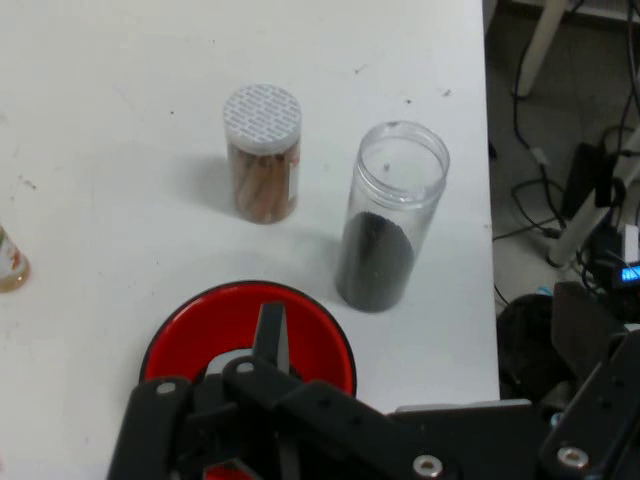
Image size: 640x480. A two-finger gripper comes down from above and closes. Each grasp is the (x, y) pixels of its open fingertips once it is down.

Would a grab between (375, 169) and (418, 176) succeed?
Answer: No

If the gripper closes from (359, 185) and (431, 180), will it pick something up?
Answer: No

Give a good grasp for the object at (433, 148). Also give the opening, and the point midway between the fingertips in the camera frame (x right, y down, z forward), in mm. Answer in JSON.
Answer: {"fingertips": [[338, 169], [455, 202]], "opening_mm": 85, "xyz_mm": [53, -37, 424]}

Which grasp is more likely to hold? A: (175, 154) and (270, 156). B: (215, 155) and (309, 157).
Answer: B

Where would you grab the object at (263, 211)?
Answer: [[212, 137], [311, 137]]

